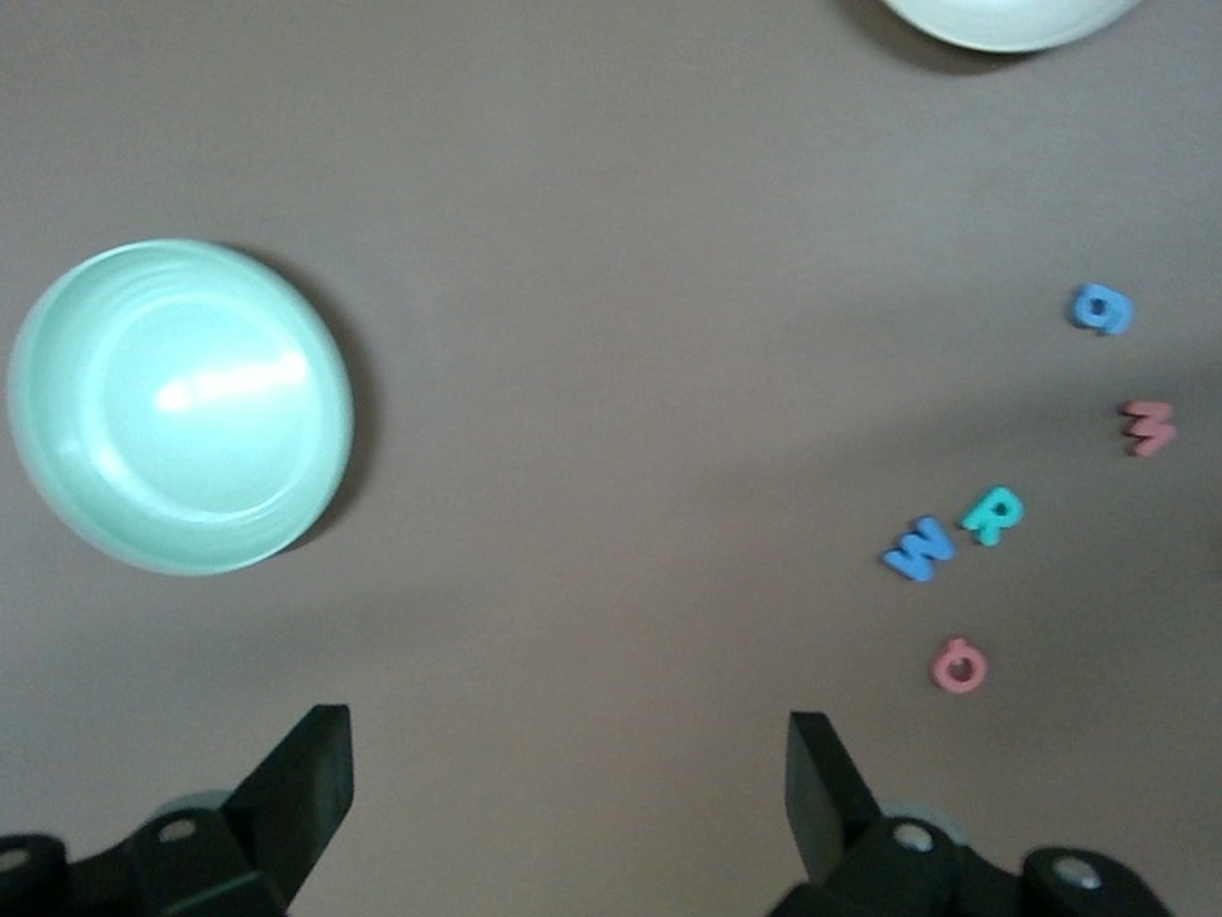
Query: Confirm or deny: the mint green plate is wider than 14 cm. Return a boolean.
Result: true
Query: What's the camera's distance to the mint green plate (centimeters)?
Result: 45.8 cm
